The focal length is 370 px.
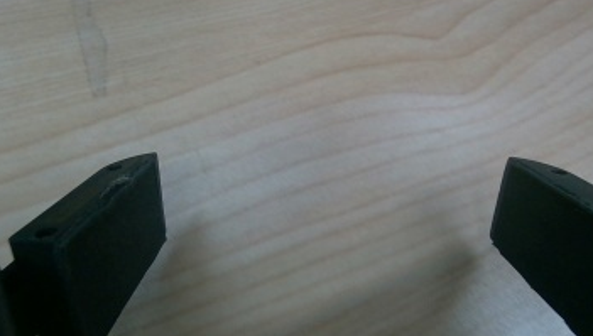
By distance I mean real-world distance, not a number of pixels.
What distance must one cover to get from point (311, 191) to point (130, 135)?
6.1 cm

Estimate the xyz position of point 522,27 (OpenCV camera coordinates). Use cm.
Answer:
(8.7, -5.4, 13.9)

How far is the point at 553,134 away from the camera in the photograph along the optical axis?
12.2 cm

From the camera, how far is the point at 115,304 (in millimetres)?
72

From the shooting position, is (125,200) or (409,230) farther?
(409,230)

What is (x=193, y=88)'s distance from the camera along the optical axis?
12.4 cm

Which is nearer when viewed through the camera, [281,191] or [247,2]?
[281,191]

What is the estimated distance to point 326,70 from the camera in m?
0.13

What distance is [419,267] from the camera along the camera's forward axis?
4.15 inches

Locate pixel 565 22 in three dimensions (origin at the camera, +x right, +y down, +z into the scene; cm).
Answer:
(10.4, -5.6, 14.0)

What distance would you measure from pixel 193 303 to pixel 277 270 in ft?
0.08

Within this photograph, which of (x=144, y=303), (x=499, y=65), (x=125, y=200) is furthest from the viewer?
(x=499, y=65)

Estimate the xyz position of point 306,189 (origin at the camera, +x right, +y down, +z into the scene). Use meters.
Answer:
(0.003, 0.007, 0.112)

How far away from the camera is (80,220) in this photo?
0.06m

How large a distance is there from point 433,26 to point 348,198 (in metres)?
0.08

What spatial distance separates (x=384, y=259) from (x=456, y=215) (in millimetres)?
27

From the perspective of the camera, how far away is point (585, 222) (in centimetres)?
6.8

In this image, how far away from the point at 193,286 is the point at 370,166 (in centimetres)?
6.3

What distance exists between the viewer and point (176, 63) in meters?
0.13

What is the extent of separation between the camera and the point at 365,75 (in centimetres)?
12.8

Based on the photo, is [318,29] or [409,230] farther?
[318,29]

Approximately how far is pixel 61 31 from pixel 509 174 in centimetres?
15.3

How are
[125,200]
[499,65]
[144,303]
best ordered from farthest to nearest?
1. [499,65]
2. [144,303]
3. [125,200]
